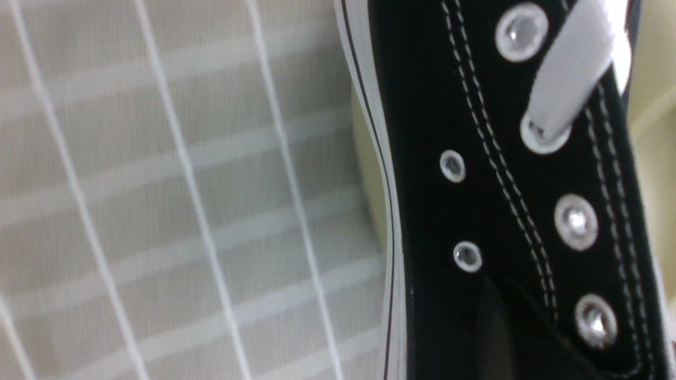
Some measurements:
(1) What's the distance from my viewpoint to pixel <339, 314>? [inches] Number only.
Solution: 11.0
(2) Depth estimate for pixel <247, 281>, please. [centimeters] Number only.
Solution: 26.0
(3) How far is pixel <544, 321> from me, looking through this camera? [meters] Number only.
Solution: 0.095
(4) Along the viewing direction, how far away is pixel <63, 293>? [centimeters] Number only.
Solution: 23.2
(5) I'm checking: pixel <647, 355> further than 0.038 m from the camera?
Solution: Yes
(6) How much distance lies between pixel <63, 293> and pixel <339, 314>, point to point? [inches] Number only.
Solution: 5.6
